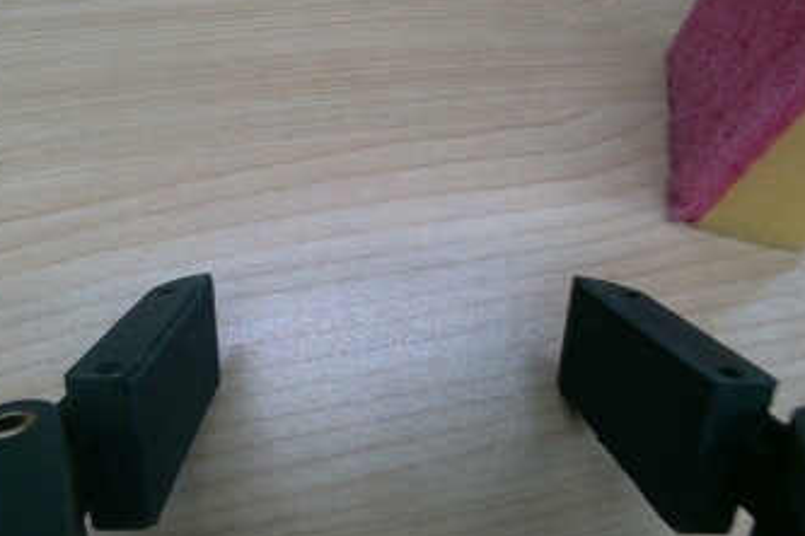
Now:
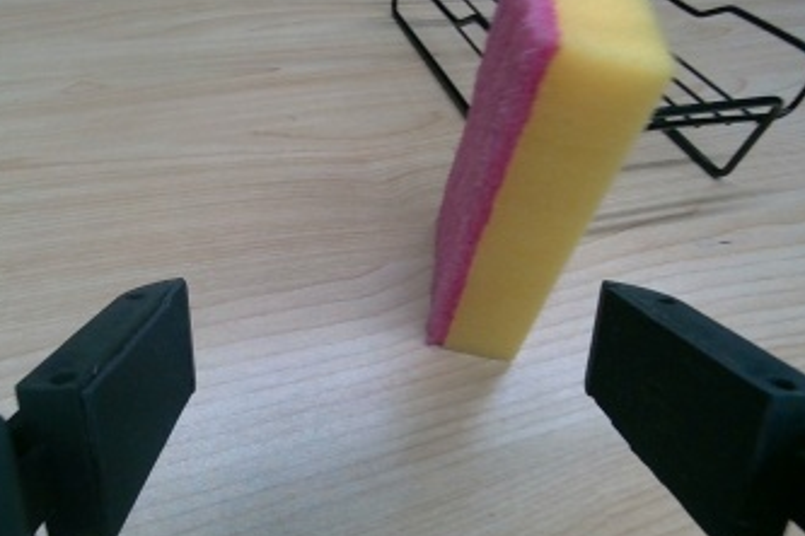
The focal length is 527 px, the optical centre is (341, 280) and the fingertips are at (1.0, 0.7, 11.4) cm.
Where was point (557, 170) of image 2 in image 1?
out of view
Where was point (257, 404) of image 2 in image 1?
[426, 287]
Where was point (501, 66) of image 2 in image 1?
out of view
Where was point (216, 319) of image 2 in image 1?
[361, 169]
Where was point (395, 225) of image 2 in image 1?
[604, 58]
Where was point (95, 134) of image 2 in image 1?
out of view
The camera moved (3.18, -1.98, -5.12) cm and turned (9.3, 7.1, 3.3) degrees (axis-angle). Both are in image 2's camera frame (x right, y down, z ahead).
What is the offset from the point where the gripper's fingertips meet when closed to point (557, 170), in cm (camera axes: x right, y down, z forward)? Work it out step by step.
Same point in image 1: out of view, so can't triangulate
Depth by eye ~ 12.1 cm
Right of the camera = (x - centre x) * depth / focal length = (557 - 341) * 12.1 / 527 = 5.0 cm
Down from the camera = (y - centre y) * depth / focal length = (170 - 280) * 12.1 / 527 = -2.5 cm
Offset = (right, down, depth) - fingertips = (5.0, -2.5, 12.1) - (1.0, 0.7, 11.4) = (4.0, -3.2, 0.7) cm
Between the fingers? no
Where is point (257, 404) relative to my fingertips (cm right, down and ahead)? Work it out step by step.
Same point in image 1: (426, 287)
Lens distortion: small
With the camera's turn undone = (426, 287) rotated by (-9.3, -7.1, -3.3) degrees = (363, 370)
Disparity in x = 363 - 257 = 106 px
Pixels from centre = 363 - 341 = 22 px
Depth = (focal length * move right - pixels from centre * move ahead) / disparity = (527 * 3.18 - 22 * (-5.12)) / 106 = (1675.86 - (-112.64)) / 106 = 1788.5 / 106 = 16.9 cm
Right of the camera = (x - centre x) * depth / focal length = (257 - 341) * 16.9 / 527 = -2.7 cm
Down from the camera = (y - centre y) * depth / focal length = (404 - 280) * 16.9 / 527 = 4.0 cm
Offset = (right, down, depth) - fingertips = (-2.7, 4.0, 16.9) - (1.0, 0.7, 11.4) = (-3.7, 3.3, 5.5) cm
Between the fingers? no
